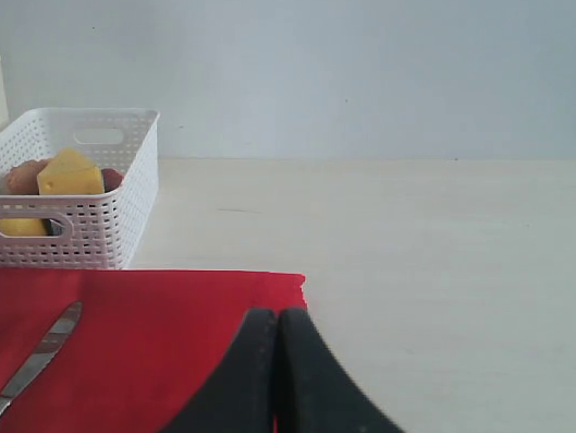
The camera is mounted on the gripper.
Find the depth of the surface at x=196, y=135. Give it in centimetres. 69.0 centimetres.
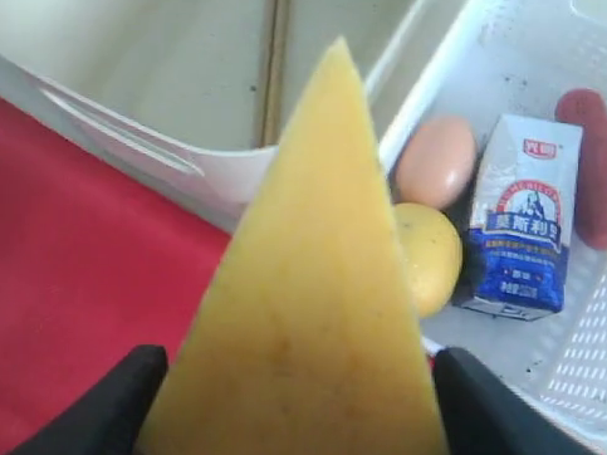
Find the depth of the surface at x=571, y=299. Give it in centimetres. 35.1 centimetres.
